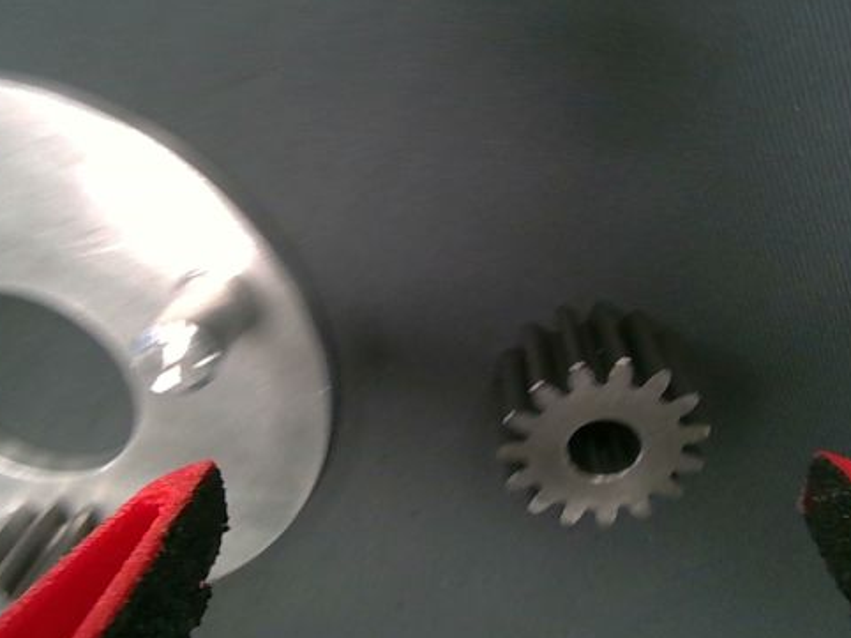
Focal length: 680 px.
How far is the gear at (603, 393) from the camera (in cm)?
15.8
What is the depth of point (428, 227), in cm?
14.9
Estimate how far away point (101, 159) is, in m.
0.135
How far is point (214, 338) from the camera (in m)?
0.152
